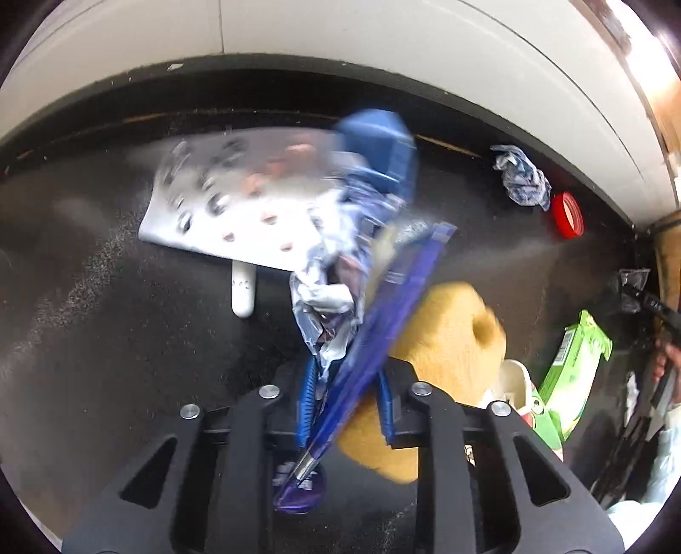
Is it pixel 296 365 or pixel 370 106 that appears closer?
pixel 296 365

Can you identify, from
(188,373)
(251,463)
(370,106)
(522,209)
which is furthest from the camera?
(522,209)

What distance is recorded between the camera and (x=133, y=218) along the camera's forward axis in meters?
0.126

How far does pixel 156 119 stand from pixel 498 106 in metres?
0.289

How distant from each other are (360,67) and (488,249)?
165 millimetres

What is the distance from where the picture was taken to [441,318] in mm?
99

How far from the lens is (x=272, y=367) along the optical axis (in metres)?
0.133

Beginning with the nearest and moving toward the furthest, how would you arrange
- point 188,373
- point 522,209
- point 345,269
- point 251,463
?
point 251,463 < point 345,269 < point 188,373 < point 522,209

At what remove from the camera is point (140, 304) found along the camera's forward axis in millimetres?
120

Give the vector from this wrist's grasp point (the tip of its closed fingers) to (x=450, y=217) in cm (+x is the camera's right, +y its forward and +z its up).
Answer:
(8.0, 4.7, 7.8)

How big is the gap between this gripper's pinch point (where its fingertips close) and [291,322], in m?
0.030

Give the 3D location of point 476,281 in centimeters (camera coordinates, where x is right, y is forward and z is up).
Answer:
(9.8, 17.3, -0.4)

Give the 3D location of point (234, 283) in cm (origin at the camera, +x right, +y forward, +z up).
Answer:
(-5.8, 13.4, -0.4)

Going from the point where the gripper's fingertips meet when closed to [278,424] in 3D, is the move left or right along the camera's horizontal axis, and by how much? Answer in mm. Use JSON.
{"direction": "left", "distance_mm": 18}

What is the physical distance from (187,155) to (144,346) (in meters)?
0.124

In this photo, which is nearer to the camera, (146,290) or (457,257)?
(146,290)

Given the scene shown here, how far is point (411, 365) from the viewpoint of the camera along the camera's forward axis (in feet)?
0.300

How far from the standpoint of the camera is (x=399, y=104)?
0.164 m

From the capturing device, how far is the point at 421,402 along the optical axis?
70mm

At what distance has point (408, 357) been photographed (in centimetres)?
9.5

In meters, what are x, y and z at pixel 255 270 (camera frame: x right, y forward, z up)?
(-0.047, 0.139, 0.003)

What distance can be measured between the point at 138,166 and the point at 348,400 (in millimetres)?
195

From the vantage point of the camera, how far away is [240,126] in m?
0.153

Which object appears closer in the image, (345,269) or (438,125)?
(345,269)

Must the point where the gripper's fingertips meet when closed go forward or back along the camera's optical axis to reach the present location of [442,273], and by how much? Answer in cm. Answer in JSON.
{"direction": "forward", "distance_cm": 3.6}

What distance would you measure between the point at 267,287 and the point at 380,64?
0.573ft

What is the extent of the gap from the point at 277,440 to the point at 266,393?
18 millimetres
